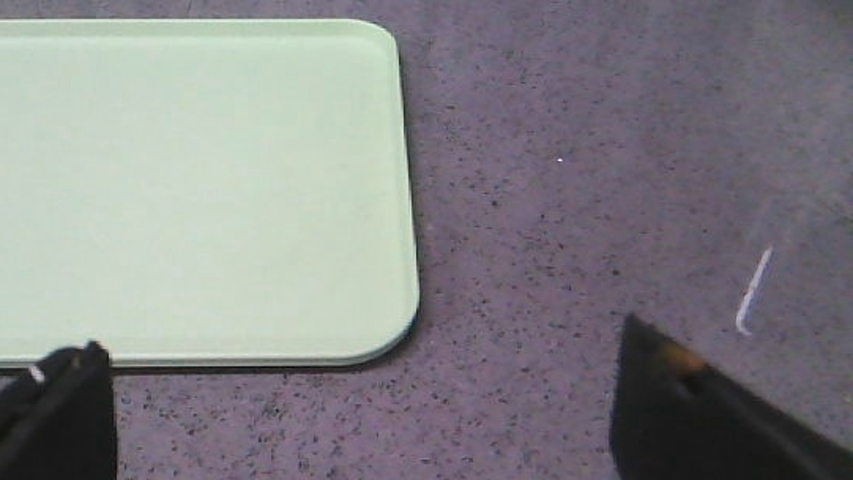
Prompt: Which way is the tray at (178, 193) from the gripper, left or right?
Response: Left, I think.

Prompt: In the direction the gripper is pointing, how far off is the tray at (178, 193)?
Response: Something like 270mm.

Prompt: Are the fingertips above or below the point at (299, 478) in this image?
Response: The fingertips appear above the point at (299, 478) in the image.

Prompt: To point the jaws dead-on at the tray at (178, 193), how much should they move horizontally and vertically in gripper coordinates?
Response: Go 89mm left and 72mm down.

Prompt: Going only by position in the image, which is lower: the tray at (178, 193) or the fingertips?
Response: The fingertips are lower in the image.

